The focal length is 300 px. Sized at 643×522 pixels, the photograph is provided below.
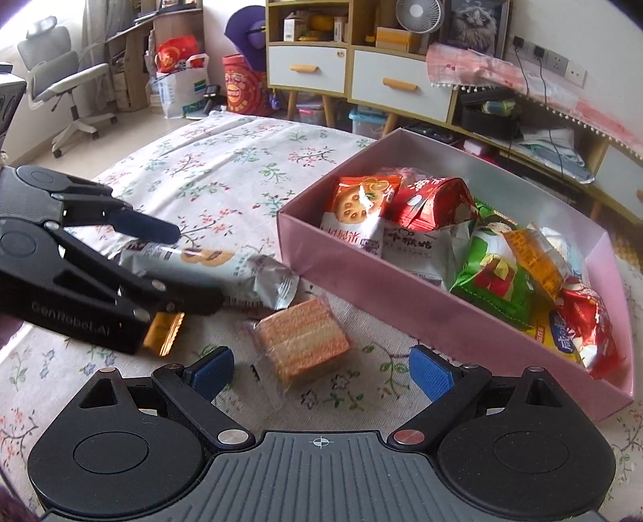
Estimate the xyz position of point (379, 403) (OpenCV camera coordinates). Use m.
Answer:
(0.030, 0.066, 0.145)

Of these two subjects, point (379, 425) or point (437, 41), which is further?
point (437, 41)

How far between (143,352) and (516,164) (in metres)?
1.075

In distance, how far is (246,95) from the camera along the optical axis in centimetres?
122.9

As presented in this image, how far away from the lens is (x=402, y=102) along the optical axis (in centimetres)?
88.1

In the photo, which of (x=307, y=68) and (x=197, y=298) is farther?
(x=307, y=68)

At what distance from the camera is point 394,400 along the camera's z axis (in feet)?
0.477

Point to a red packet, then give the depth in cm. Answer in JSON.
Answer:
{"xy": [432, 202], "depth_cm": 16.6}

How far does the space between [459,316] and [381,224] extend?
7.2 cm

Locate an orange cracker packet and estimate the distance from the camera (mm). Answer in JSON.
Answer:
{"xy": [359, 204], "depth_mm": 187}

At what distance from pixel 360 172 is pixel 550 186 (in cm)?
93.0

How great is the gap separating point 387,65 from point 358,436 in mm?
1080

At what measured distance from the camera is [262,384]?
14.7 centimetres

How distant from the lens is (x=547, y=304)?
0.512 feet

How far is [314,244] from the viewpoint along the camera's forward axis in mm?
170

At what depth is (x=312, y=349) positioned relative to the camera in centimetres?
14.1

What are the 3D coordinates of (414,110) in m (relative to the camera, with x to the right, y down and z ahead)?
(0.315, -0.572, 0.879)

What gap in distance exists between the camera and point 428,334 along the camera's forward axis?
0.532 feet

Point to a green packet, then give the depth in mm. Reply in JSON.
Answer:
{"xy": [492, 276], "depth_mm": 148}

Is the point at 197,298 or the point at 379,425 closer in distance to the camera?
the point at 379,425

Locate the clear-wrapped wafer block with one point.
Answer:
(302, 341)
